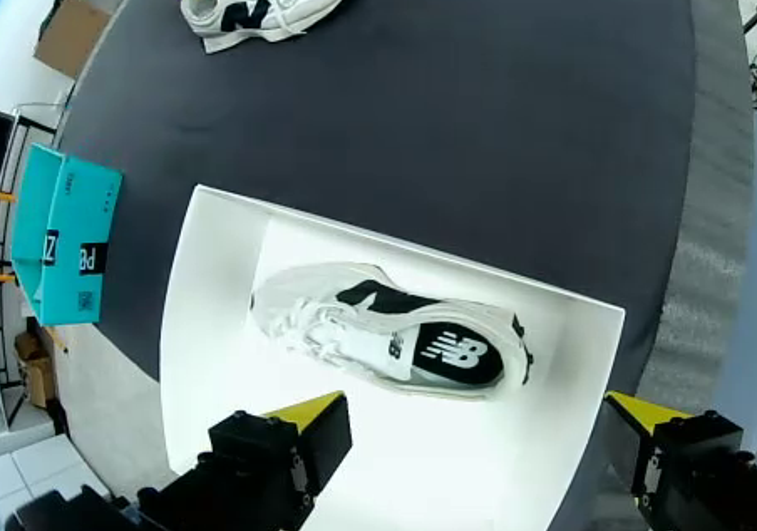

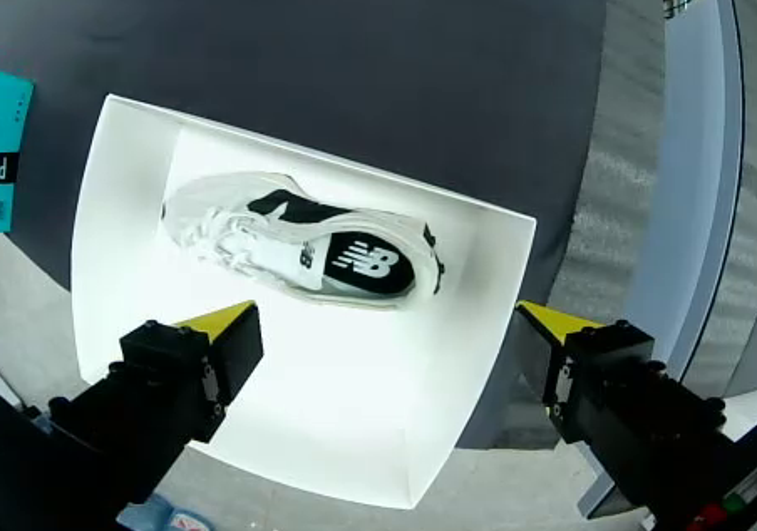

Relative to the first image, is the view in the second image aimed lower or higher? lower
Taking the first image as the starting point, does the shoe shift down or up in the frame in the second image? up
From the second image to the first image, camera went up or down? up
